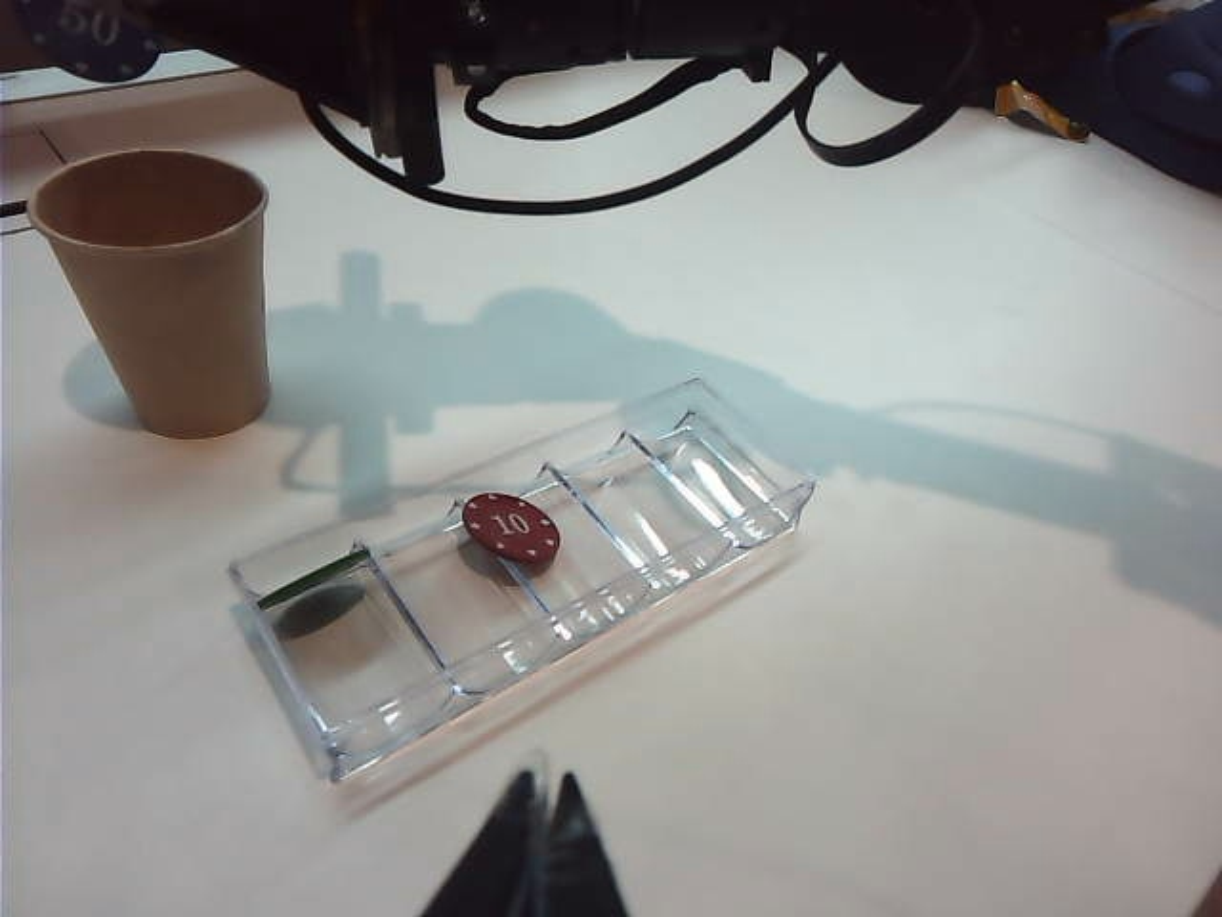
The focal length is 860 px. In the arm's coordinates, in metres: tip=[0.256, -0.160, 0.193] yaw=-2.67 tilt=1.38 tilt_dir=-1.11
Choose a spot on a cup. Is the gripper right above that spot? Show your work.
Cup: pixel (155, 230)
Going straight down, the gripper lands: below the image
Gap right in the image ≈ -0.175 m
Gap up in the image ≈ 0.267 m
Image right, in the arm's axes = (cos(yaw), sin(yaw)) = (cos(-2.67), sin(-2.67)) = (-0.891, -0.454)
Image up, in the arm's axes = (-sin(yaw), cos(yaw)) = (0.454, -0.891)
Move = gap right × image right + gap up × image up = -0.175 × (-0.891, -0.454) + 0.267 × (0.454, -0.891) = (0.277, -0.158) m
New position = tip + move = (0.256, -0.160) + (0.277, -0.158) = (0.533, -0.318) m
Length of the move = √(0.277² + (-0.158)²) = 0.319 m
Lined up (within 0.02 m)? 0.319 ≥ 0.02, so no
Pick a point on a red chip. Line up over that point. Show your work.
Red chip: pixel (510, 526)
Going straight down, the gripper lands: below the image
Gap right in the image ≈ -0.030 m
Gap up in the image ≈ 0.188 m
Image right, in the arm's axes = (cos(yaw), sin(yaw)) = (cos(-2.67), sin(-2.67)) = (-0.891, -0.454)
Image up, in the arm's axes = (-sin(yaw), cos(yaw)) = (0.454, -0.891)
Move = gap right × image right + gap up × image up = -0.030 × (-0.891, -0.454) + 0.188 × (0.454, -0.891) = (0.112, -0.154) m
New position = tip + move = (0.256, -0.160) + (0.112, -0.154) = (0.368, -0.314) m
Length of the move = √(0.112² + (-0.154)²) = 0.190 m
Already lined up (within 0.02 m)? 0.190 ≥ 0.02, so no
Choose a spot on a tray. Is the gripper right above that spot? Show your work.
Tray: pixel (388, 629)
Going straight down, the gripper lands: below the image
Gap right in the image ≈ -0.067 m
Gap up in the image ≈ 0.142 m
Image right, in the arm's axes = (cos(yaw), sin(yaw)) = (cos(-2.67), sin(-2.67)) = (-0.891, -0.454)
Image up, in the arm's axes = (-sin(yaw), cos(yaw)) = (0.454, -0.891)
Move = gap right × image right + gap up × image up = -0.067 × (-0.891, -0.454) + 0.142 × (0.454, -0.891) = (0.124, -0.096) m
New position = tip + move = (0.256, -0.160) + (0.124, -0.096) = (0.380, -0.256) m
Length of the move = √(0.124² + (-0.096)²) = 0.157 m
Lined up (within 0.02 m)? 0.157 ≥ 0.02, so no
